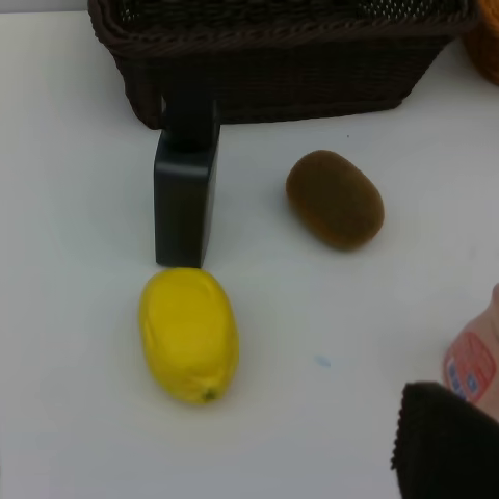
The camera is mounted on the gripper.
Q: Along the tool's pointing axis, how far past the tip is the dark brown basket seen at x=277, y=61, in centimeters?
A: 38.7 centimeters.
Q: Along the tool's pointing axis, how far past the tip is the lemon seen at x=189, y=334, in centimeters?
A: 21.4 centimeters.
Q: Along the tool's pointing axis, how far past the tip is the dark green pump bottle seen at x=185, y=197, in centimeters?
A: 24.9 centimeters.
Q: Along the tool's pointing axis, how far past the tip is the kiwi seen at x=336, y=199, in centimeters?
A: 33.2 centimeters.
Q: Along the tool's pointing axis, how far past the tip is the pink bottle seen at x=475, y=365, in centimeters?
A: 20.2 centimeters.
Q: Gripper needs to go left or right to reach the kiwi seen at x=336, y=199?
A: Right.
